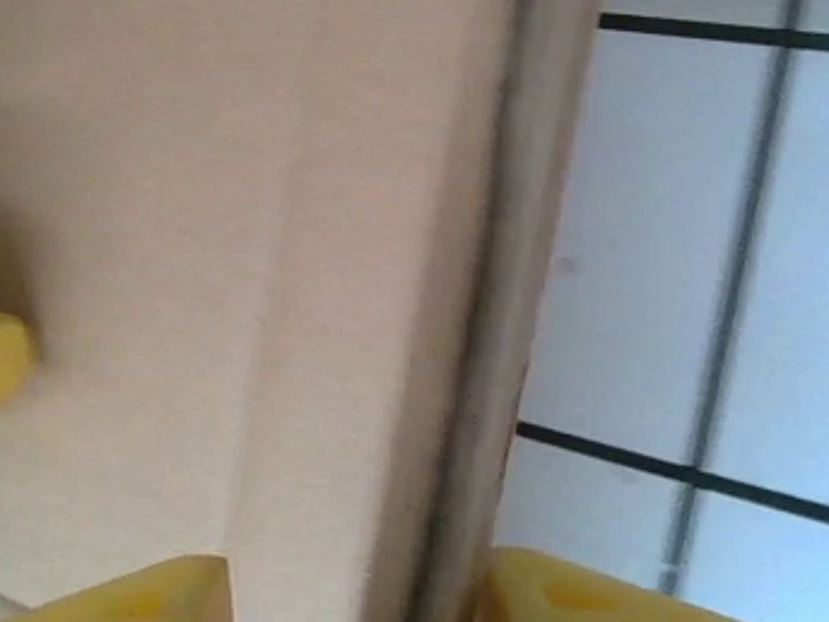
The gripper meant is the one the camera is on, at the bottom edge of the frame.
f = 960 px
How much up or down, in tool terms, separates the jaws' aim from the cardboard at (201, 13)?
up by 1.2 cm
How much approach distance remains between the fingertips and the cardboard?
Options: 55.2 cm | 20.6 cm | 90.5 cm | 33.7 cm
20.6 cm
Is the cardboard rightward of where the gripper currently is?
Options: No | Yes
No
